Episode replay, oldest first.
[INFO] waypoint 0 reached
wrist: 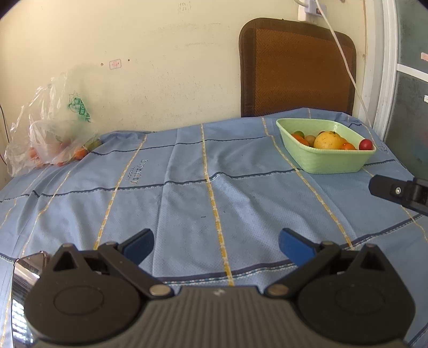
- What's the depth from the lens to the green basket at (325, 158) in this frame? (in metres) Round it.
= 0.28
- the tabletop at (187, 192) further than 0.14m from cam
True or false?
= True
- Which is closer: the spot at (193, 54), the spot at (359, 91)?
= spot at (193, 54)
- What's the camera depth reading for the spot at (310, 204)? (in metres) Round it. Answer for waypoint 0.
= 0.25
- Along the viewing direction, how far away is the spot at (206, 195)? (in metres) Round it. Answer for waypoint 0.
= 0.28
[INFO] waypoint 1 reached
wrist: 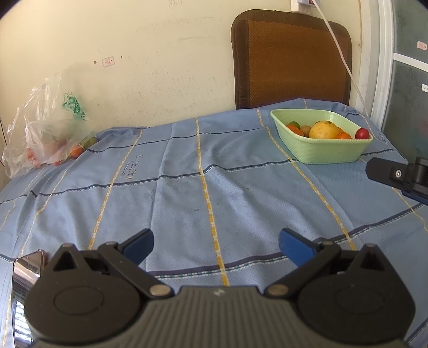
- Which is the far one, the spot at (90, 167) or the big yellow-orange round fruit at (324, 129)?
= spot at (90, 167)
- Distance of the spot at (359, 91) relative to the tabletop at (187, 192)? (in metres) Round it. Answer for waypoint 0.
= 0.64
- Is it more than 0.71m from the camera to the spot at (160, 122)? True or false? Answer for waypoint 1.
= False
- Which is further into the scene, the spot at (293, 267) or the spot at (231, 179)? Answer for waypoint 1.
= spot at (231, 179)
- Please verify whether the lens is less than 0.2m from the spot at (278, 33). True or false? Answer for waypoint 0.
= False
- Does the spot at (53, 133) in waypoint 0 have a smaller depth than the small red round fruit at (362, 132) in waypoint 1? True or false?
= False
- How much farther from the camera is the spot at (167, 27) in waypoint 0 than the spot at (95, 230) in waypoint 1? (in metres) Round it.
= 0.14
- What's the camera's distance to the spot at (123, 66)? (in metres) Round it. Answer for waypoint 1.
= 0.40
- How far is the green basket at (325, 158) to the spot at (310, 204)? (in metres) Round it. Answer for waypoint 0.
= 0.08
